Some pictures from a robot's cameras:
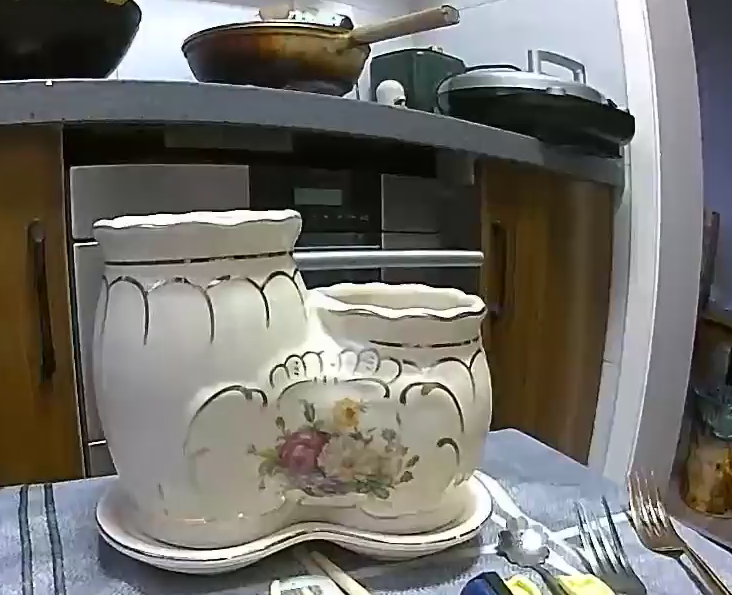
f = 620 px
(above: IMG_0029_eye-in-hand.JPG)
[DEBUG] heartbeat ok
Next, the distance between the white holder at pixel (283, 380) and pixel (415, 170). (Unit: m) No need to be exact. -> 0.66 m
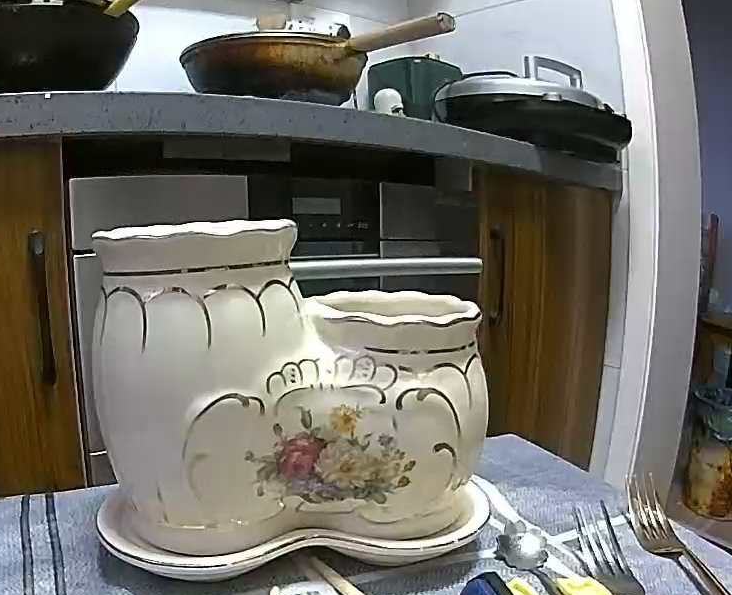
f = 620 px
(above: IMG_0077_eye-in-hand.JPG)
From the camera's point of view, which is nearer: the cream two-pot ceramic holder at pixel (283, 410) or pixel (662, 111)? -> the cream two-pot ceramic holder at pixel (283, 410)
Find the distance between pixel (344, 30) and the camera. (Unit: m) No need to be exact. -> 1.42 m
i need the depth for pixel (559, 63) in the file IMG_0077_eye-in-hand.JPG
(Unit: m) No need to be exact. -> 1.04 m
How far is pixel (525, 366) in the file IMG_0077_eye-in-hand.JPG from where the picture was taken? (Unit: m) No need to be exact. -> 1.04 m
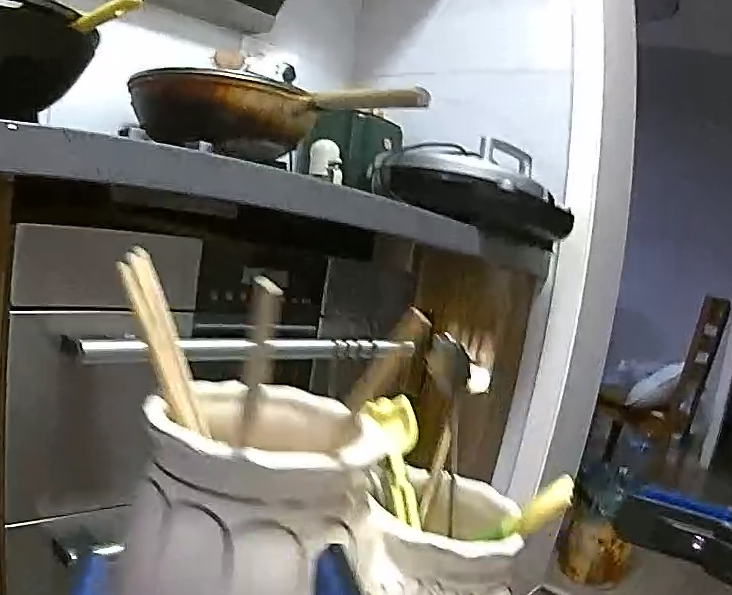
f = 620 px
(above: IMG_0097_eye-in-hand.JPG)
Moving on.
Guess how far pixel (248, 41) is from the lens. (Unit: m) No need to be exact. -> 1.30 m
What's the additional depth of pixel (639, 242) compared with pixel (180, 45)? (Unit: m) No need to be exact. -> 2.28 m
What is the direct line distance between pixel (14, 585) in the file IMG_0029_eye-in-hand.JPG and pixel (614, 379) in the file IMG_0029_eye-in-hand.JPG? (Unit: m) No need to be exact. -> 1.20 m
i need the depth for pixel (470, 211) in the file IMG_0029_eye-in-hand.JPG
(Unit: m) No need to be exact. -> 0.91 m
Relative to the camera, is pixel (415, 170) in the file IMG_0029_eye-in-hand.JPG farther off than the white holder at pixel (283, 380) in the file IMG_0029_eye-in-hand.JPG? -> yes
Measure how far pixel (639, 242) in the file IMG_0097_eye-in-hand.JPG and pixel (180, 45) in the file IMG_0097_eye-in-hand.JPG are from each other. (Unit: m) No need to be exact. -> 3.04 m
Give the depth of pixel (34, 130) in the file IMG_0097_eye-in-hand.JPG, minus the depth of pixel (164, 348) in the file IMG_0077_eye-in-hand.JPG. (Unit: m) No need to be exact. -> 0.22 m
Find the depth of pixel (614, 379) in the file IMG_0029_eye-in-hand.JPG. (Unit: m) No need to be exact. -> 1.20 m
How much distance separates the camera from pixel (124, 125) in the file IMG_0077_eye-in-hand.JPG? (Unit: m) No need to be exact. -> 0.55 m
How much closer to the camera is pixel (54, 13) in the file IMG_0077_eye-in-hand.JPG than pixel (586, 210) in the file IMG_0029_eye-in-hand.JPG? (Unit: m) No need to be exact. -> 0.47 m
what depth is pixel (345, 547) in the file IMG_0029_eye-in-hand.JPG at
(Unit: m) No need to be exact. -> 0.25 m
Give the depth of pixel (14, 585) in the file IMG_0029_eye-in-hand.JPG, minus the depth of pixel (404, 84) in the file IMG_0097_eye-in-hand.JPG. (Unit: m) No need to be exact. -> -1.27 m
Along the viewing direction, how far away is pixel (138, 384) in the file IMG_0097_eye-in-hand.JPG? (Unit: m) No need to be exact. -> 0.58 m
